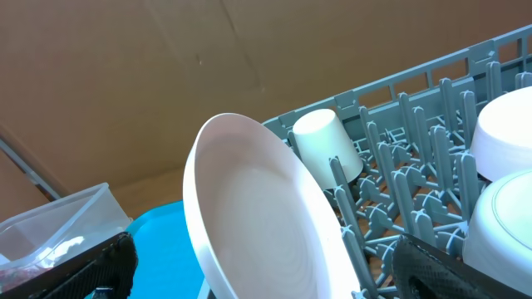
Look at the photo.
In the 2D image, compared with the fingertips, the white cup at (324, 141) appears higher.
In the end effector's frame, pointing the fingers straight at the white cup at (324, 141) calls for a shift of 70 mm to the right and 53 mm down.
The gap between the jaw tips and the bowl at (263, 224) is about 115 mm.
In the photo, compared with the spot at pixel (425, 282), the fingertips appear higher.
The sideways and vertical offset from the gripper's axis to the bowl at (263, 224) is 1 mm to the left and 68 mm down.
